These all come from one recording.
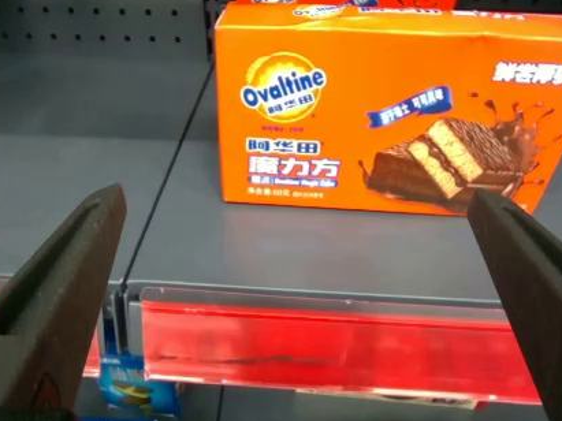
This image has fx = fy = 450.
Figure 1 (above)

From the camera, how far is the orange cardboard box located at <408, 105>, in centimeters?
Approximately 23.8 cm.
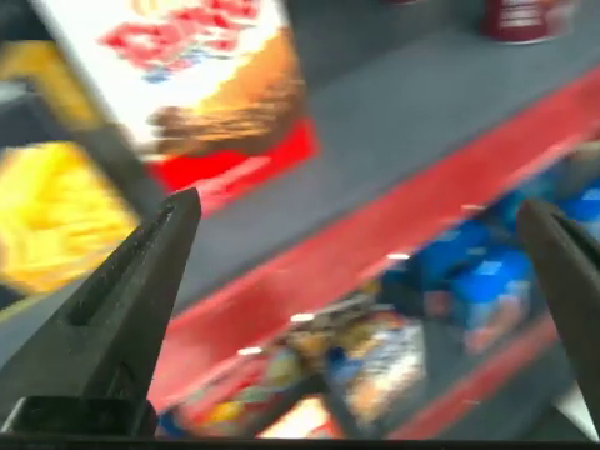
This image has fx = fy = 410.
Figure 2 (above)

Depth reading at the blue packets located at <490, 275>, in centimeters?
The depth is 53.2 cm.
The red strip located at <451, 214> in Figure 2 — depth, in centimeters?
Its depth is about 26.0 cm.
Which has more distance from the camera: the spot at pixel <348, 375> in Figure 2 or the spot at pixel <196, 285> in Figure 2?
I'd go with the spot at pixel <348, 375> in Figure 2.
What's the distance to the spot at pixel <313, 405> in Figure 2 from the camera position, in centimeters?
It's roughly 50.8 cm from the lens.
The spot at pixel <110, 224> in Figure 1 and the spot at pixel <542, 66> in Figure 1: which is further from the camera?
The spot at pixel <542, 66> in Figure 1 is the farther one.
